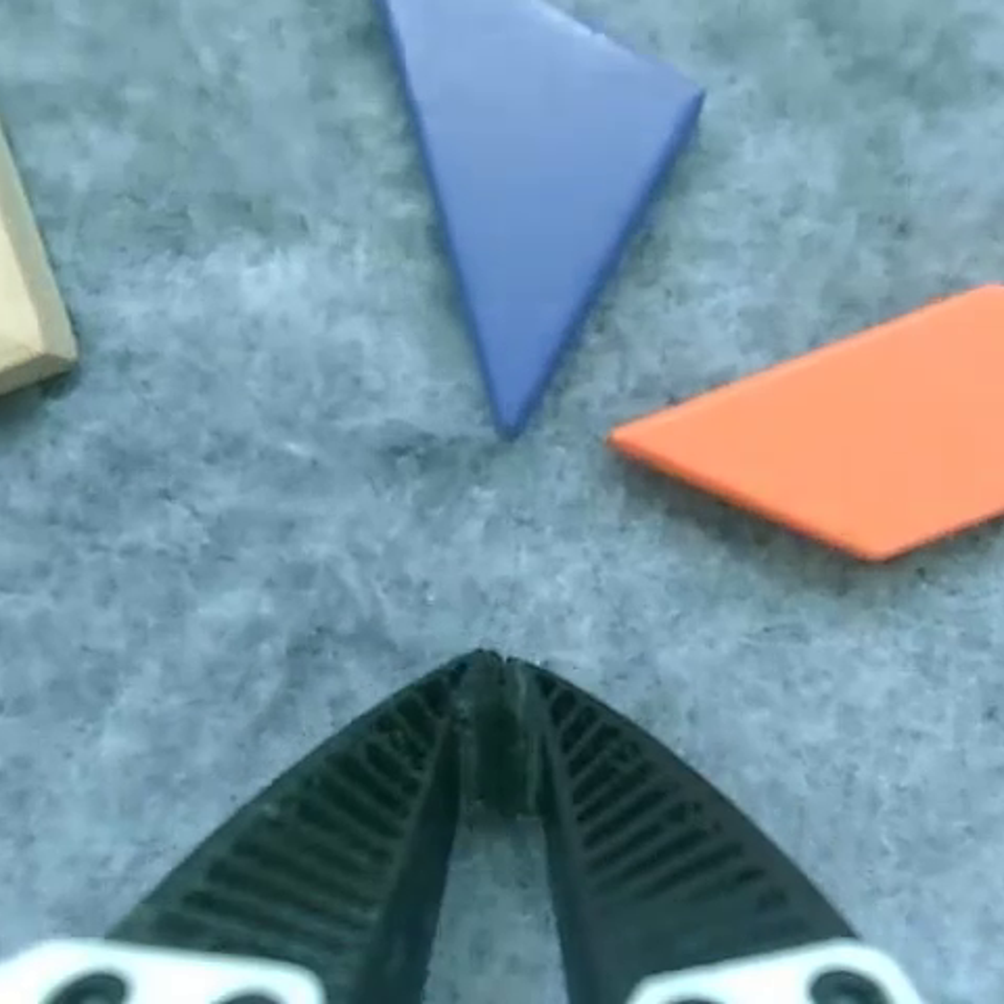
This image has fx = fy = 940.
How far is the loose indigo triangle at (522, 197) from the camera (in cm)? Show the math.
Actual size ≈ 3.1 cm
Opposite edges: (440, 220), (676, 156)
Size in the image = √((676 − 440)² + (220 − 156)²) = 245 px
Depth = focal length × actual size / size in the image = 940 × 3.1 / 245 = 11.9 cm
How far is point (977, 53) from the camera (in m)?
0.13
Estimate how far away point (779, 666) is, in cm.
12.7
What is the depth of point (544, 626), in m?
0.13
